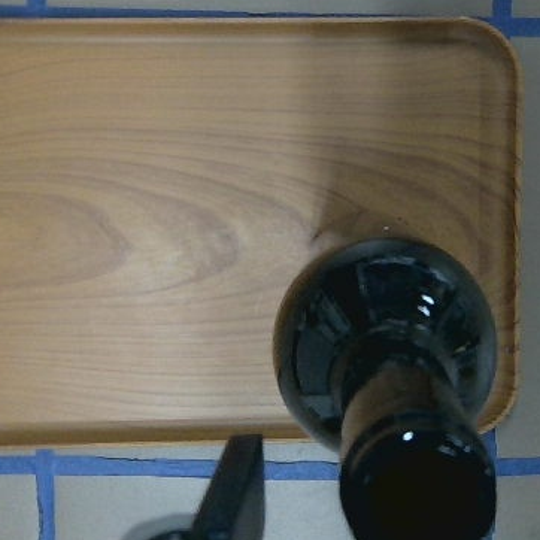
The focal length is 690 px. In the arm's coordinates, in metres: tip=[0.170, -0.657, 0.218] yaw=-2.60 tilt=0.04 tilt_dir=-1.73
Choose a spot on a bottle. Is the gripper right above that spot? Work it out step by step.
Bottle: pixel (385, 340)
Spot straight below the gripper: (415, 463)
Offset right in the image ≈ -0.005 m
Offset up in the image ≈ 0.021 m
Image right, in the arm's axes = (cos(yaw), sin(yaw)) = (cos(-2.60), sin(-2.60)) = (-0.857, -0.516)
Image up, in the arm's axes = (-sin(yaw), cos(yaw)) = (0.516, -0.857)
Move = offset right × image right + offset up × image up = -0.005 × (-0.857, -0.516) + 0.021 × (0.516, -0.857) = (0.015, -0.015) m
Target = tip + move = (0.170, -0.657) + (0.015, -0.015) = (0.185, -0.672) m
Length of the move = √(0.015² + (-0.015)²) = 0.021 m
Lined up (within 0.02 m)? 0.021 ≥ 0.02, so no
